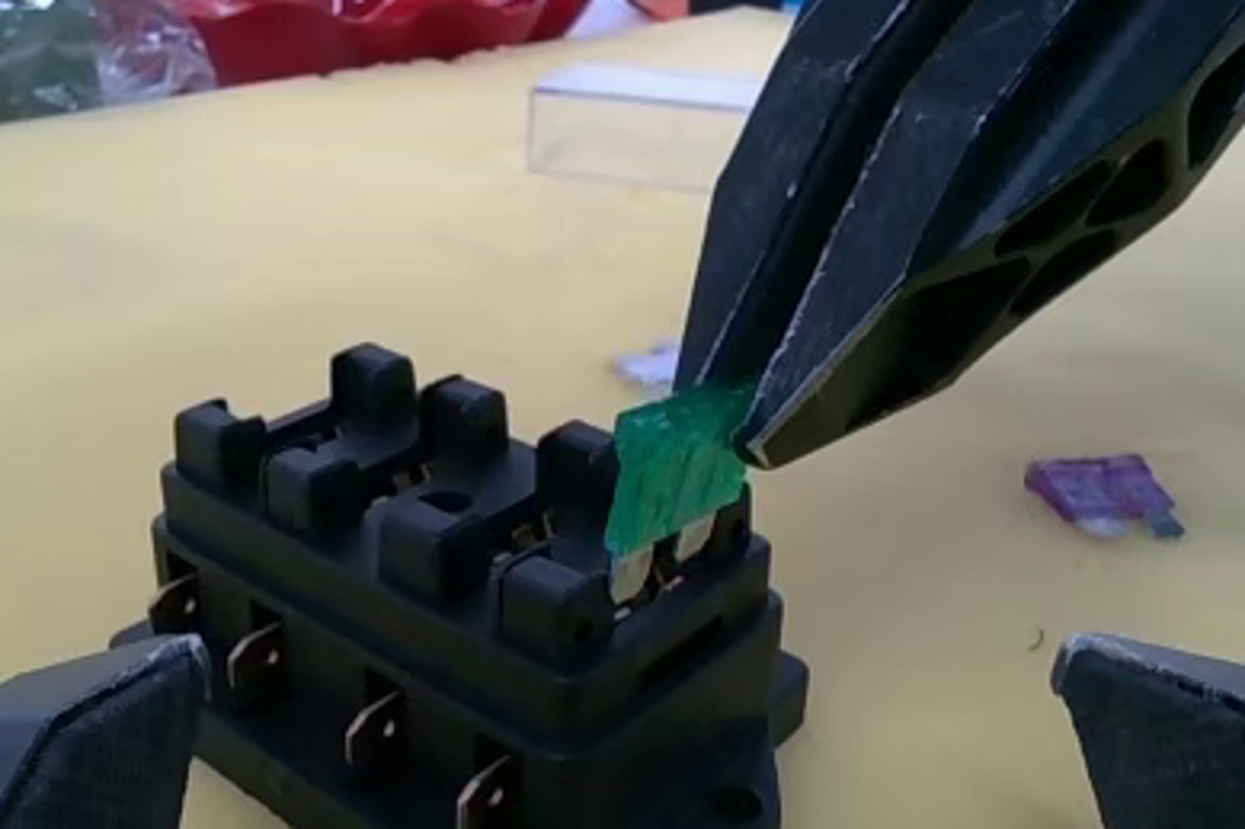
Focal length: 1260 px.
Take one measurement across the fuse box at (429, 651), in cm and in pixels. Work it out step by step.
Real size ≈ 7.9 cm
Opposite edges: (151, 542), (776, 788)
Apparent size = sqrt((776 - 151)^2 + (788 - 542)^2) = 672 px
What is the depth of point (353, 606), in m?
0.13
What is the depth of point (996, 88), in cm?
9.6
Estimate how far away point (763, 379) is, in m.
0.11
